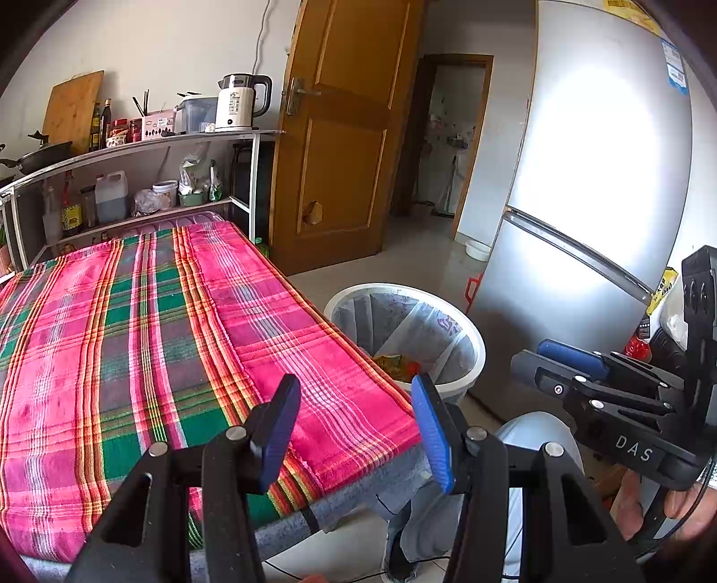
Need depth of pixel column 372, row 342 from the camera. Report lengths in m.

~0.518 meters

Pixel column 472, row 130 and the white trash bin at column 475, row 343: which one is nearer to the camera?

the white trash bin at column 475, row 343

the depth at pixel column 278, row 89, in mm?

~913 millimeters

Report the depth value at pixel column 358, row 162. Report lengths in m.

~1.308 meters

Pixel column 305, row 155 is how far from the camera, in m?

~1.089 meters

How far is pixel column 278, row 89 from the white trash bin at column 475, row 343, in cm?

~127.1 centimeters

